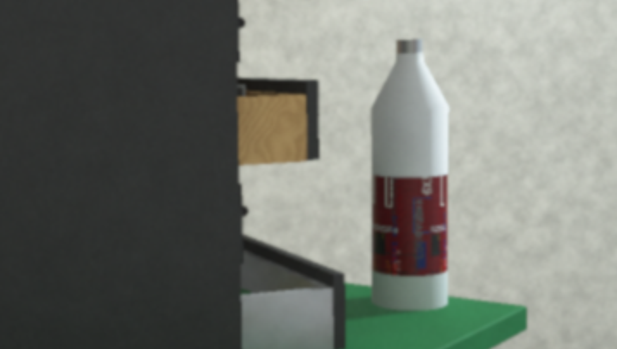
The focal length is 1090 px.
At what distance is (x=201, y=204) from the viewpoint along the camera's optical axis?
95.7cm

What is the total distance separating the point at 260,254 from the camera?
1206 mm

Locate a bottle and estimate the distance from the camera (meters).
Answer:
(410, 187), 1.270 meters

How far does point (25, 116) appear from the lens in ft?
2.893

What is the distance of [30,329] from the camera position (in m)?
0.901

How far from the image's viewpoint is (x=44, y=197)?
895 mm

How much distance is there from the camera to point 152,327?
948 millimetres

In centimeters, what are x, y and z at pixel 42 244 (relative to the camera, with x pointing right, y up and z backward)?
(-22.3, -5.9, -89.8)

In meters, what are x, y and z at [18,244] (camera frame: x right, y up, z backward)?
(-0.242, -0.059, -0.889)

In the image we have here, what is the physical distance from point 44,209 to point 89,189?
0.042 meters

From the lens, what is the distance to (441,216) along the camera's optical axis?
1.290 m

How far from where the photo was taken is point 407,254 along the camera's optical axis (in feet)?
4.196
